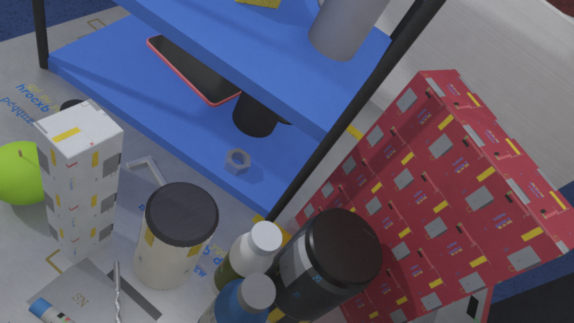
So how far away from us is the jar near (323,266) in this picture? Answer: Roughly 335 millimeters from the viewpoint.
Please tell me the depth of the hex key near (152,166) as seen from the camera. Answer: Looks like 492 millimeters.
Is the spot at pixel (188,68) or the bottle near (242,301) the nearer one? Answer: I'd say the bottle near (242,301).
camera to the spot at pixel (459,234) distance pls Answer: It's roughly 329 millimeters from the lens.
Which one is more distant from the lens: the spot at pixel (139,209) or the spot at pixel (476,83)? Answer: Probably the spot at pixel (476,83).
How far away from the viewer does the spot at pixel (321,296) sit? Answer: Roughly 356 millimeters.
